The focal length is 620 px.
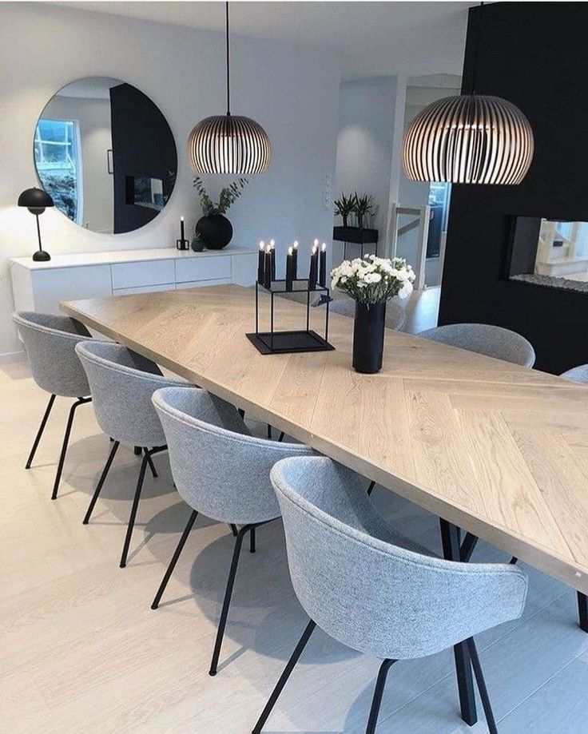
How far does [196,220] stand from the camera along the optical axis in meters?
5.31

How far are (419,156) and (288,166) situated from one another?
3971 mm

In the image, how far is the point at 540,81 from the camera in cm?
393

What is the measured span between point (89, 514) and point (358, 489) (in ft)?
4.33

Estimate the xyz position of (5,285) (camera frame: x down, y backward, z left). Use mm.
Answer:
(-597, -4516, 2114)

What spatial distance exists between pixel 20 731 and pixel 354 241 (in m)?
6.93

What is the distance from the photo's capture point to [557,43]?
381cm

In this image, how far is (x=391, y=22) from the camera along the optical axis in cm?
454

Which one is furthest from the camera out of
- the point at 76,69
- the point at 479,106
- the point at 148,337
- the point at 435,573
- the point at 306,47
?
the point at 306,47

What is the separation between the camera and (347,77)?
7465 mm

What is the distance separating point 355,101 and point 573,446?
7113 mm

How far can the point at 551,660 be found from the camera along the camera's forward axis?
1.91m

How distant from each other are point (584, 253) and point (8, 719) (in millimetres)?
4135

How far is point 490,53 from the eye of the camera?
4.18 meters

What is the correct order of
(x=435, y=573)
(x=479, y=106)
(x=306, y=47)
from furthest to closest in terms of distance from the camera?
1. (x=306, y=47)
2. (x=479, y=106)
3. (x=435, y=573)

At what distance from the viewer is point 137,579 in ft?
7.35

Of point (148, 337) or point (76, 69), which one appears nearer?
point (148, 337)

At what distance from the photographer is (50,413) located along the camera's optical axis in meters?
3.68

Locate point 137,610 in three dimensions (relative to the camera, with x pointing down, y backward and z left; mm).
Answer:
(826, -2092, 532)

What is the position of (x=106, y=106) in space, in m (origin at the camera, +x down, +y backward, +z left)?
(-1.96, -4.64, 1.41)

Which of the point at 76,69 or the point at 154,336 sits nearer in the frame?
the point at 154,336

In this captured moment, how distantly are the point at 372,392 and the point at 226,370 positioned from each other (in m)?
0.53

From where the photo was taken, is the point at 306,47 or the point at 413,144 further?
the point at 306,47
